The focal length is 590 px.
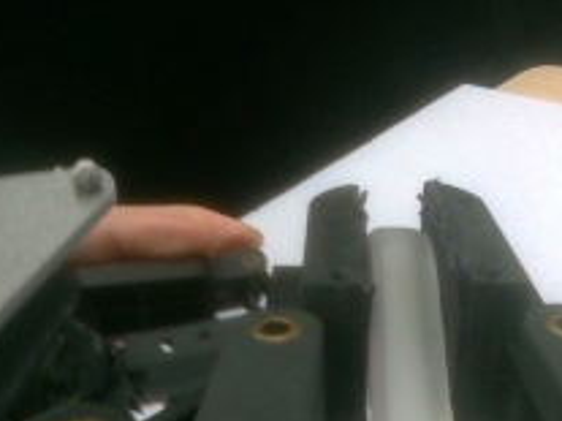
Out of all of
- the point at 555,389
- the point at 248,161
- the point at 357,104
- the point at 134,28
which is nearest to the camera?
the point at 555,389

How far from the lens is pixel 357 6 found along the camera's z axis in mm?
1294

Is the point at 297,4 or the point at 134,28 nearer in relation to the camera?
the point at 134,28

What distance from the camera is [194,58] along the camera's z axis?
1.111m

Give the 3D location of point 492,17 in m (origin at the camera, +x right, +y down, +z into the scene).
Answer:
(0.553, -0.503, 1.479)

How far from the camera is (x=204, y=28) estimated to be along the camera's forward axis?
3.667ft

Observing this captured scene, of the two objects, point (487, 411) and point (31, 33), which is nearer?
point (487, 411)

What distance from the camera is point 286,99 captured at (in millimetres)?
1231

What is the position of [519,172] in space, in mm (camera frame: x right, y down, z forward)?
(172, -27, 408)

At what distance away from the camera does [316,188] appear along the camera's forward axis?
497mm

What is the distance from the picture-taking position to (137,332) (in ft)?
0.527

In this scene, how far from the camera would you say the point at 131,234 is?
16.8 centimetres

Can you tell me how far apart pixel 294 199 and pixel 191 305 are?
335mm

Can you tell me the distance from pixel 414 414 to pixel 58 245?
0.066 m

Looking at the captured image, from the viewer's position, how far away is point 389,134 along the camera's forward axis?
53.1cm

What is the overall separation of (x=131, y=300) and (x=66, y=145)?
88.7 centimetres

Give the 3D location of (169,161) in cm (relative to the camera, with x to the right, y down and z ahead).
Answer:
(-19.9, -8.9, 109.7)

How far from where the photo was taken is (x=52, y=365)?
0.473 ft

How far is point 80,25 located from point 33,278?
3.216 ft

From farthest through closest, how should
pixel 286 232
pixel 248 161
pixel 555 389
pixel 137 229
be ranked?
pixel 248 161 > pixel 286 232 > pixel 137 229 > pixel 555 389

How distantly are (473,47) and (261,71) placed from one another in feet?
2.069

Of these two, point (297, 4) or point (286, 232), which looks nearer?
point (286, 232)

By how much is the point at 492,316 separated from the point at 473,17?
1.549 metres
